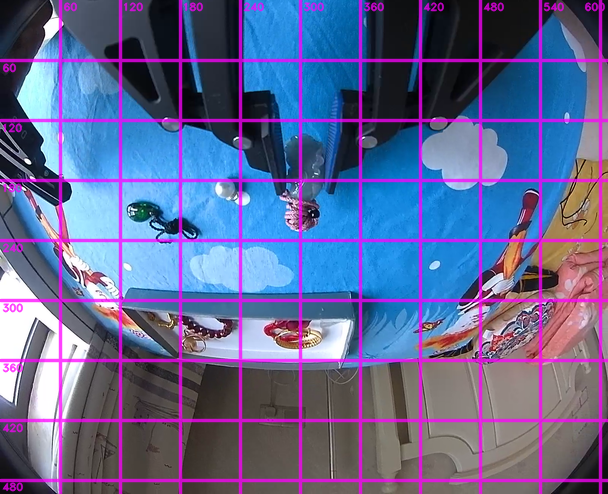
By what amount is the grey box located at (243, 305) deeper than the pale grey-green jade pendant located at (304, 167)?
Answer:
11.7 centimetres
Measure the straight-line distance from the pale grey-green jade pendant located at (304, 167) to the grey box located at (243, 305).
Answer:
16.8 centimetres
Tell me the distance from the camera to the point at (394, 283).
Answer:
23.0 centimetres
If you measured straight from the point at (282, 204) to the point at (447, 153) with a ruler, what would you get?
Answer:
12.8 centimetres
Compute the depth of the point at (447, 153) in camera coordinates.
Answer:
13.7 centimetres
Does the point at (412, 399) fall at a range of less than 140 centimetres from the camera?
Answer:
yes
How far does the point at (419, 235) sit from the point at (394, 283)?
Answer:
6.5 centimetres
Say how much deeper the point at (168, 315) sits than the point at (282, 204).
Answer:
10.3 centimetres
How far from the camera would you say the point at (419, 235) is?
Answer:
18.8 centimetres
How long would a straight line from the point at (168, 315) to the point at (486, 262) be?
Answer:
41.0 centimetres
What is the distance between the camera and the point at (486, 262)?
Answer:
21.3 centimetres
